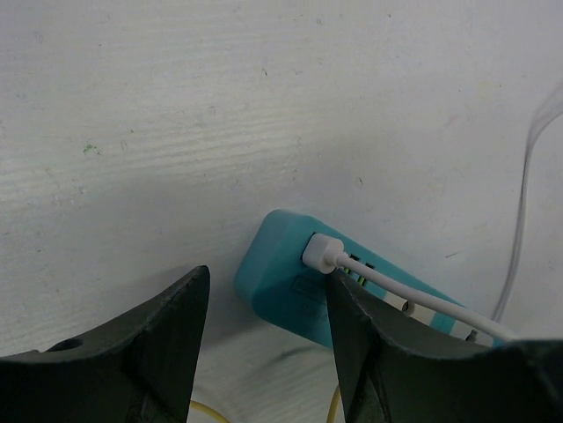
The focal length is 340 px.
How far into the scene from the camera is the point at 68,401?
0.171 ft

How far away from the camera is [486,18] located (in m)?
0.211

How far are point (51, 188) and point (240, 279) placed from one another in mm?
87

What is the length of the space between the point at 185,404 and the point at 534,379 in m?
0.106

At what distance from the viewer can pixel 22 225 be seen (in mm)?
135

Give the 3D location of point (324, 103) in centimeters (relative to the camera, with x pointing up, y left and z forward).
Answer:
(5.7, -1.9, 17.7)

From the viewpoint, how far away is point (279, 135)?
0.170 metres

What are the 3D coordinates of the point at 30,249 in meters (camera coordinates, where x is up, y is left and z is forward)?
(-0.014, 0.103, 0.136)

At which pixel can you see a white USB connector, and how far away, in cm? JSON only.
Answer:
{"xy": [321, 254], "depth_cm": 13.6}

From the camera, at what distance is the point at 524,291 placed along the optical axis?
24.2 centimetres

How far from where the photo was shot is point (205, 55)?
15.5cm

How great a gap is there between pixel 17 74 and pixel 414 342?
16.4cm

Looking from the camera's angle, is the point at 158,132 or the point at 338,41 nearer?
the point at 158,132

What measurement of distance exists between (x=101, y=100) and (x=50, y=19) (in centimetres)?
3.4

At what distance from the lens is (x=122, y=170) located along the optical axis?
0.146m

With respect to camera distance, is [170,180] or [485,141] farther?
[485,141]

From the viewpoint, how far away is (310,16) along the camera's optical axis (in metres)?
0.171

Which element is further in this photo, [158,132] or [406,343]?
[158,132]
